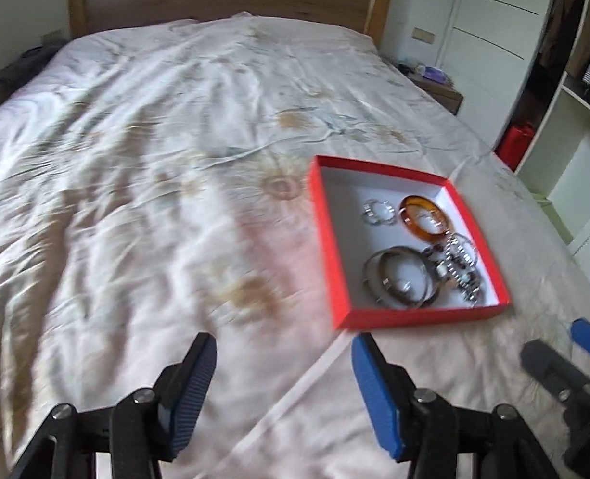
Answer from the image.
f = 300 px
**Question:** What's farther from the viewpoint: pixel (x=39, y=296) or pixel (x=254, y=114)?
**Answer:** pixel (x=254, y=114)

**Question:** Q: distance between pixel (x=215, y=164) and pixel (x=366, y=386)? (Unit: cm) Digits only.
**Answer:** 34.4

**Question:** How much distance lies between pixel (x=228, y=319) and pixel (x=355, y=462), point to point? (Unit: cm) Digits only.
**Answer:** 15.9

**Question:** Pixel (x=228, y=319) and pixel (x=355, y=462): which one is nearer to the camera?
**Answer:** pixel (x=355, y=462)

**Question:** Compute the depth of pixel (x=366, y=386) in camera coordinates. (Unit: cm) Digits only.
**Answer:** 8.9

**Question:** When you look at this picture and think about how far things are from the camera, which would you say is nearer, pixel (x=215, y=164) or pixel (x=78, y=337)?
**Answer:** pixel (x=78, y=337)

